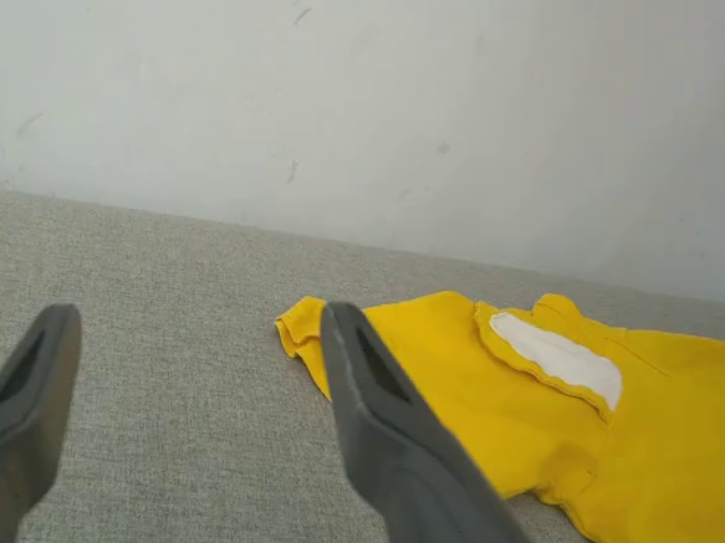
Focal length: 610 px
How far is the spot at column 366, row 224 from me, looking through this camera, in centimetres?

approximately 58.2 cm

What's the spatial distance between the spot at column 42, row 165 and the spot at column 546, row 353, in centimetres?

approximately 39.8 cm

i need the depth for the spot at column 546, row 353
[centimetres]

approximately 32.8 cm

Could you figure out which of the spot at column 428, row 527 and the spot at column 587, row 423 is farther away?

the spot at column 587, row 423

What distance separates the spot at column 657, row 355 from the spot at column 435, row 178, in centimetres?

approximately 24.2 cm

